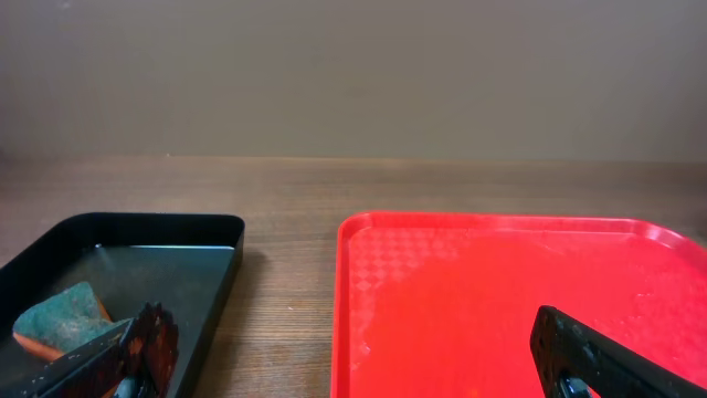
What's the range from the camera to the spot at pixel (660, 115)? 0.63 meters
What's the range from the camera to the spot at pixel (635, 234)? 0.44 meters
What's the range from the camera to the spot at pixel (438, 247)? 0.41 meters
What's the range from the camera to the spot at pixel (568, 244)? 0.42 meters
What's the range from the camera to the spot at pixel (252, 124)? 0.58 meters
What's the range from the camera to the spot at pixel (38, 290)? 0.32 meters
